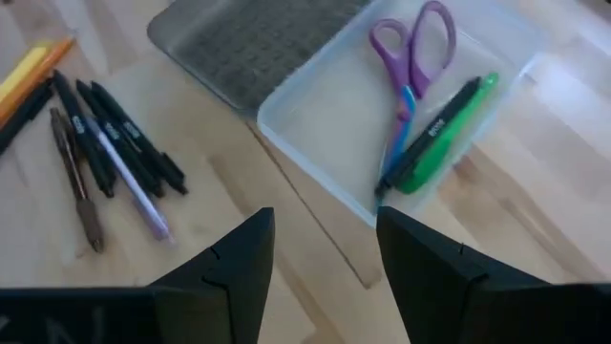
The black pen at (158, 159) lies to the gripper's left.
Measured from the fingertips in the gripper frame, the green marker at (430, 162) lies 8.4 cm to the right, 2.1 cm down and 12.8 cm forward.
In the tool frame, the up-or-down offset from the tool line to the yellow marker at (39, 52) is 6.0 cm up.
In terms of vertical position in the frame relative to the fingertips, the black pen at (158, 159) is further up.
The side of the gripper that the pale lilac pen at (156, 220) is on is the left.
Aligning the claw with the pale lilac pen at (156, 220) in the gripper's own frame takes 12.7 cm to the left and 6.4 cm down.
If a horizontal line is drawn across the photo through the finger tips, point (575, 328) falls below it.
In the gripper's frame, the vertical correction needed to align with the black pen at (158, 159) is 2.4 cm down.
